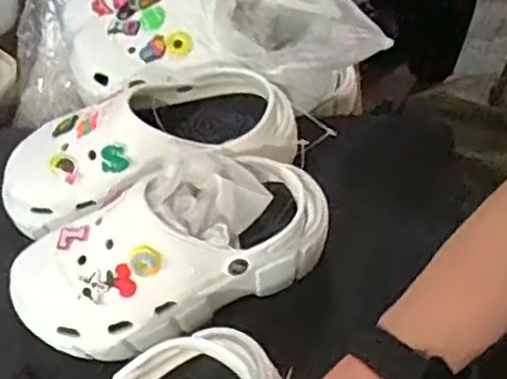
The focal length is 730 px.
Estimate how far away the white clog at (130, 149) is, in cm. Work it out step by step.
Edge pixels: (2, 189), (290, 102)
Physical size ≈ 25.7 cm
Apparent size = √((290 - 2)² + (189 - 102)²) = 301 px
Depth = focal length × physical size / apparent size = 730 × 25.7 / 301 = 62.3 cm
